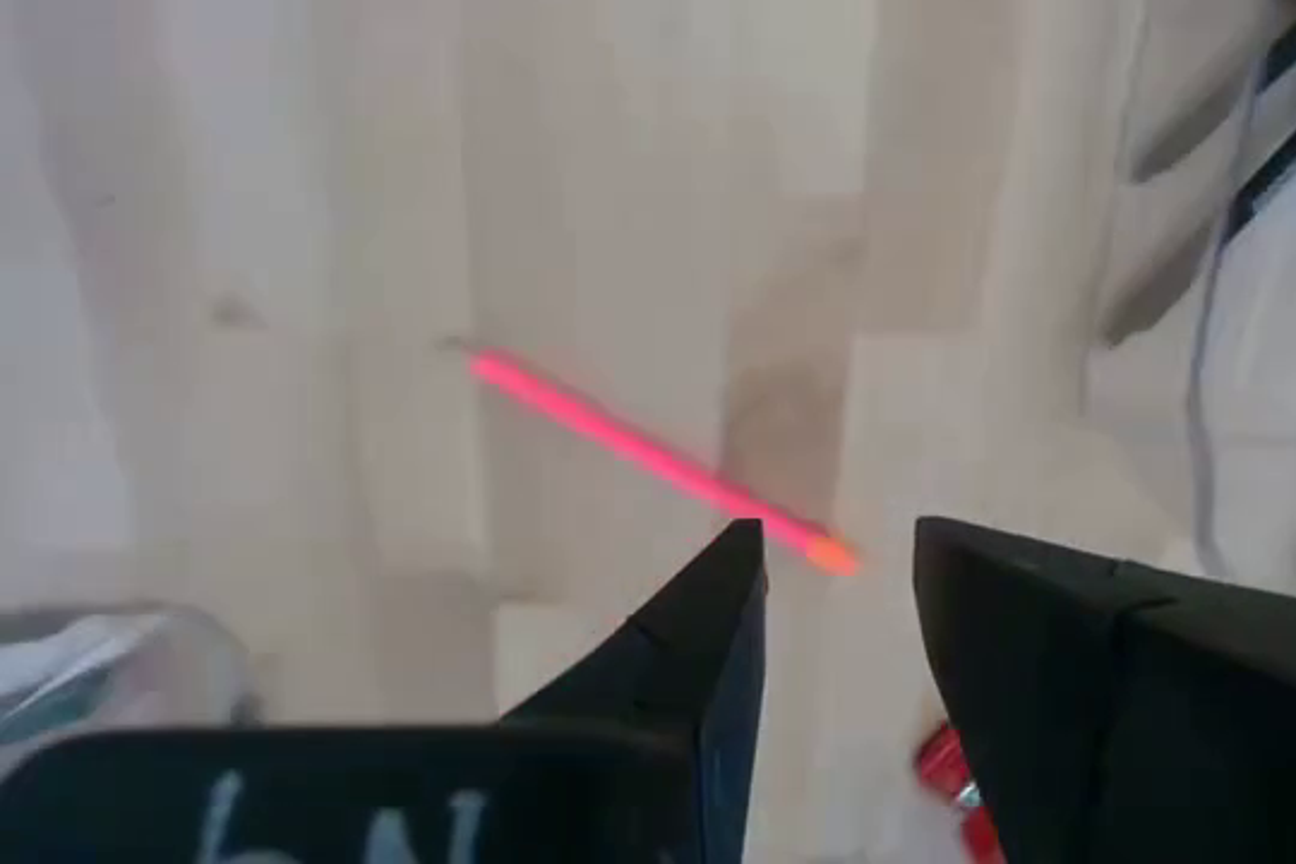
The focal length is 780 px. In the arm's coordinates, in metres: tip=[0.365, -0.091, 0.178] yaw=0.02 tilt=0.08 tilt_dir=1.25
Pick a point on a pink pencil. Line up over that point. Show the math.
Pink pencil: at (498, 370)
Going straight down, the gripper lands at: (777, 339)
Offset right in the picture ≈ -0.106 m
Offset up in the picture ≈ -0.012 m
Picture right, in the arm's axes = (cos(yaw), sin(yaw)) = (cos(0.02), sin(0.02)) = (1.000, 0.020)
Picture up, in the arm's axes = (-sin(yaw), cos(yaw)) = (-0.020, 1.000)
Move = offset right * picture right + offset up * picture up = -0.106 * (1.000, 0.020) + (-0.012) * (-0.020, 1.000) = (-0.106, -0.014) m
New position = tip + move = (0.365, -0.091) + (-0.106, -0.014) = (0.259, -0.105) m
Length of the move = sqrt((-0.106)^2 + (-0.014)^2) = 0.107 m
Already lined up (within 0.02 m)? 0.107 >= 0.02, so no
